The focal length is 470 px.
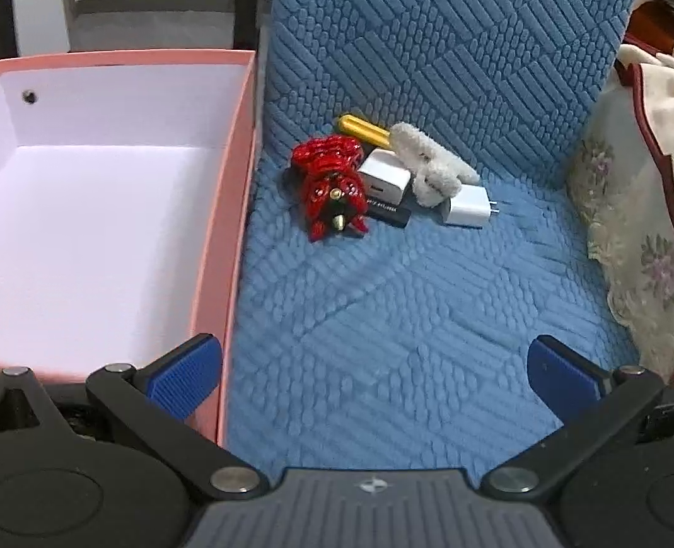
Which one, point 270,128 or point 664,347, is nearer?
point 664,347

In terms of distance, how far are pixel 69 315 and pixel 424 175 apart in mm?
362

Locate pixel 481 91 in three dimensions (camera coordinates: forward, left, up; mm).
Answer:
(472, -155, 196)

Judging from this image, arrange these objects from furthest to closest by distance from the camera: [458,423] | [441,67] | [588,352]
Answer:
[441,67], [588,352], [458,423]

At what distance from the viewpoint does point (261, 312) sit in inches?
15.49

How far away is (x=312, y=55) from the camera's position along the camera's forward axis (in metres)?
0.44

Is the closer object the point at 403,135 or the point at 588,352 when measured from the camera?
the point at 588,352

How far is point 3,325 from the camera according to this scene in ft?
1.13

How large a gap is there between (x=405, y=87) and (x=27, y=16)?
2.065 ft

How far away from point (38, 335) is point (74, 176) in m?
0.20

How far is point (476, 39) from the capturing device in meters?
0.43

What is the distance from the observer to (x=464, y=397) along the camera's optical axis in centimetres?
36.4

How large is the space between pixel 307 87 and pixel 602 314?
38.3 cm

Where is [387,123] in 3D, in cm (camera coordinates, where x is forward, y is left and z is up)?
(50.7, -5.5, 16.6)

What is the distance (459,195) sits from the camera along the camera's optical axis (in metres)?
0.47

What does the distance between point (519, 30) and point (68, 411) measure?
495mm

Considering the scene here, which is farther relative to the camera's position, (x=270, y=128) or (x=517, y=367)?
(x=270, y=128)

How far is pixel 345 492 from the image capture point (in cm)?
6.1

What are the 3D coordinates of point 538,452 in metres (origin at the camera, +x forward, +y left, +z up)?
(0.067, -0.031, -0.029)

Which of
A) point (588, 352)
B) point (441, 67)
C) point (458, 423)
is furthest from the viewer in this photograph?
point (441, 67)

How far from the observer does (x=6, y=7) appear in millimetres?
413

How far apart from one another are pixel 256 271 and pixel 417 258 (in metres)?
0.15

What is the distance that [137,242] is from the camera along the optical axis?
0.42m
